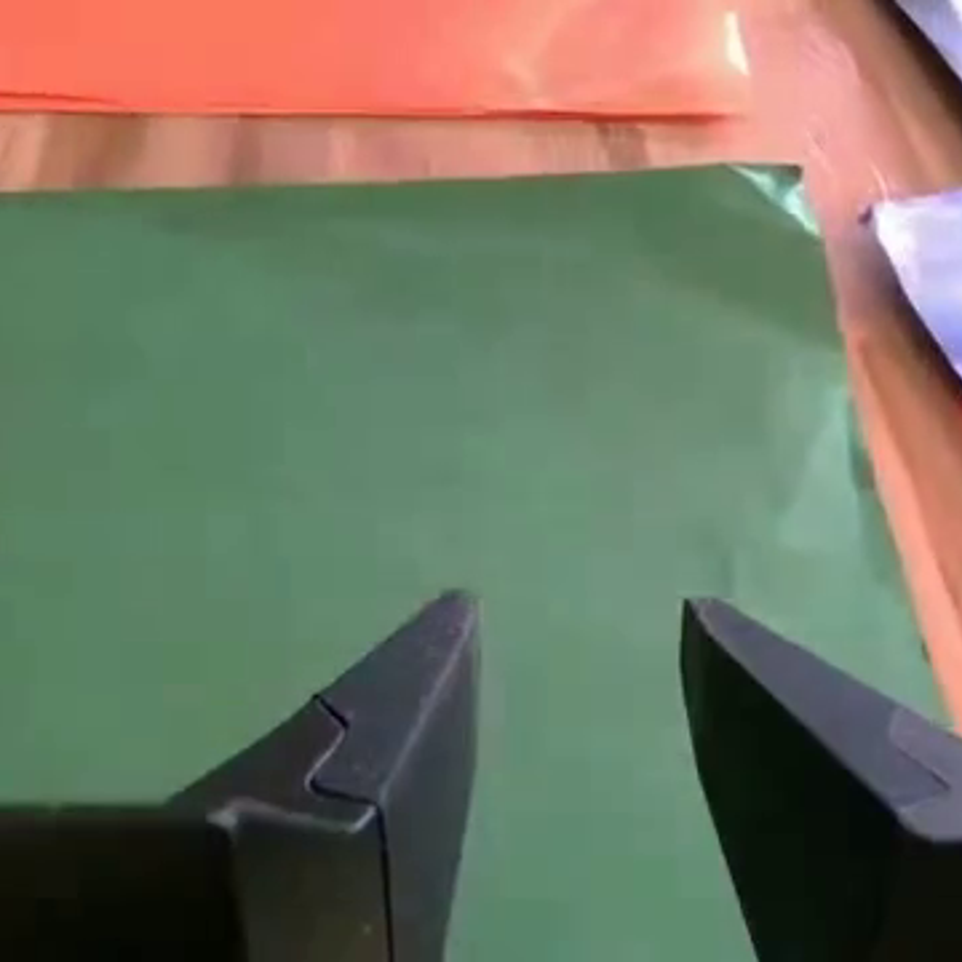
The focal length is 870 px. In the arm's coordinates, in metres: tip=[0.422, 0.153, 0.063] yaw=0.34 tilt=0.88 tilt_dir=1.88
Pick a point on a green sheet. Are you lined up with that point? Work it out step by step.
Green sheet: at (188, 455)
Going straight down, the gripper lands at: (545, 759)
Gap right in the picture ≈ -0.083 m
Gap up in the picture ≈ 0.066 m
Picture right, in the arm's axes = (cos(yaw), sin(yaw)) = (cos(0.34), sin(0.34)) = (0.943, 0.333)
Picture up, in the arm's axes = (-sin(yaw), cos(yaw)) = (-0.333, 0.943)
Move = gap right * picture right + gap up * picture up = -0.083 * (0.943, 0.333) + 0.066 * (-0.333, 0.943) = (-0.100, 0.035) m
Goal = tip + move = (0.422, 0.153) + (-0.100, 0.035) = (0.322, 0.188) m
Length of the move = sqrt((-0.100)^2 + 0.035^2) = 0.106 m
Lined up (within 0.02 m)? 0.106 >= 0.02, so no
